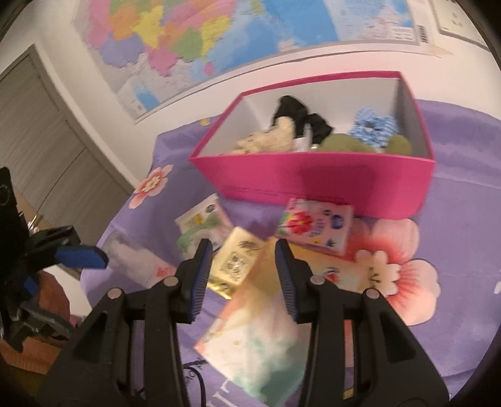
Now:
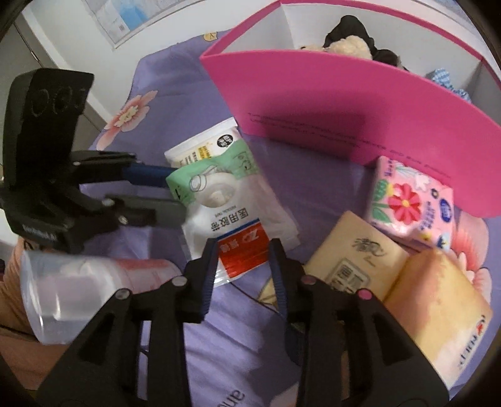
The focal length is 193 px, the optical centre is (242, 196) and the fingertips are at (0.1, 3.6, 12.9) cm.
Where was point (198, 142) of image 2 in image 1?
[195, 211]
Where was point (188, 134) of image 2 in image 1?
[190, 204]
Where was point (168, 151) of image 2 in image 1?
[177, 218]
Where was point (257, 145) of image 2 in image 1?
[231, 205]
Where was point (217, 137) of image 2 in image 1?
[206, 207]
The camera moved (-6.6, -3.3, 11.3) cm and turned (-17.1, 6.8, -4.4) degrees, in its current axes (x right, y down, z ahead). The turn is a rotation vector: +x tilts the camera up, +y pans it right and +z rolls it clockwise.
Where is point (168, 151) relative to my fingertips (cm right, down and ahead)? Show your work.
In image 1: (177, 218)
Lens distortion: too large to triangulate
Estimated depth ≈ 19.7 cm
Right of the camera ≈ -8.1 cm
Down from the camera ≈ -4.9 cm
Offset = (right, down, depth) - fingertips = (-8.1, -4.9, 19.7) - (0.1, 3.6, 12.9) = (-8.2, -8.5, 6.8) cm
Between the fingers? no
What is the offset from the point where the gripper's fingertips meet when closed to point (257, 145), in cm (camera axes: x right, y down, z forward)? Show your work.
In image 1: (231, 205)
Lens distortion: small
Without the rotation = (231, 205) rotated by (17.1, -6.8, 4.4) degrees = (208, 144)
Disparity in x = 208 - 257 = -49 px
Pixels from centre = 208 - 242 = -34 px
Depth = (focal length · move right - pixels from centre · move ahead) / disparity = (193 · (-6.6) - (-34) · 11.3) / (-49) = (-1273.8 - (-384.2)) / (-49) = -889.6 / (-49) = 18.2 cm
Right of the camera = (x - centre x) · depth / focal length = (257 - 242) · 18.2 / 193 = 1.4 cm
Down from the camera = (y - centre y) · depth / focal length = (145 - 196) · 18.2 / 193 = -4.8 cm
Offset = (right, down, depth) - fingertips = (1.4, -4.8, 18.2) - (0.1, 3.6, 12.9) = (1.3, -8.4, 5.3) cm
Between the fingers? no
